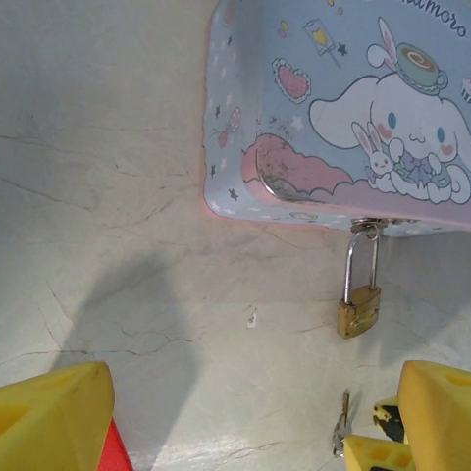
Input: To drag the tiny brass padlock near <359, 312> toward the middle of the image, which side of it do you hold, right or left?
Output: left
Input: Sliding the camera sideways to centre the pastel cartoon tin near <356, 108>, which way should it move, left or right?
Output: right
